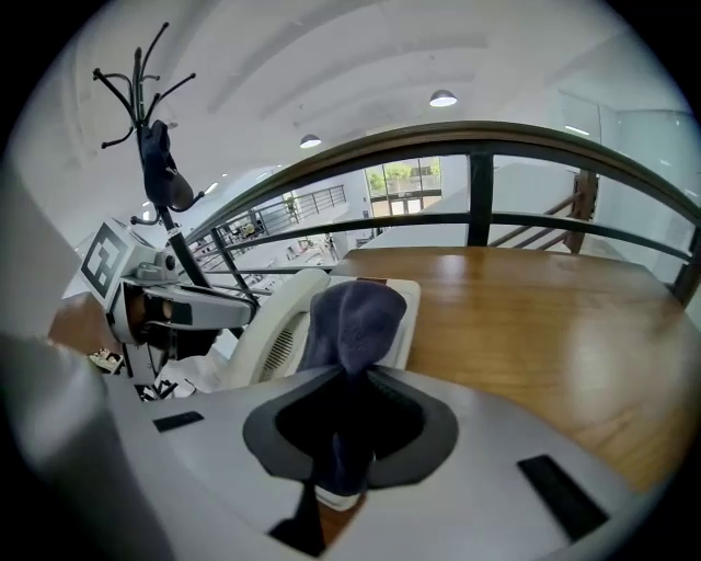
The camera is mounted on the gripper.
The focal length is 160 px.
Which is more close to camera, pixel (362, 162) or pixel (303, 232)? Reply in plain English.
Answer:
Comparing pixel (362, 162) and pixel (303, 232), the smaller distance from the camera belongs to pixel (362, 162).
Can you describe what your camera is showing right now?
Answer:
A gripper holds a dark blue cloth over a pale object beside a wooden tabletop, with a railing, a coat stand and a bright open office space beyond.
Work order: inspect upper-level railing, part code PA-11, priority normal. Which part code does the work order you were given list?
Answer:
The work order lists part code PA-11.
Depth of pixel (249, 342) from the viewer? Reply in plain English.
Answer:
From the lens, pixel (249, 342) is about 13.8 cm away.
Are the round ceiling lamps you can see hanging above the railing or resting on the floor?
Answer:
Hanging above the railing
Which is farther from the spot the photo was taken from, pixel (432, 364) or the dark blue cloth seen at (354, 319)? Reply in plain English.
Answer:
In terms of distance to the camera, between pixel (432, 364) and the dark blue cloth seen at (354, 319) the larger belongs to pixel (432, 364).
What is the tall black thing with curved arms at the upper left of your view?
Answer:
It is a coat stand with something dark hanging on it.
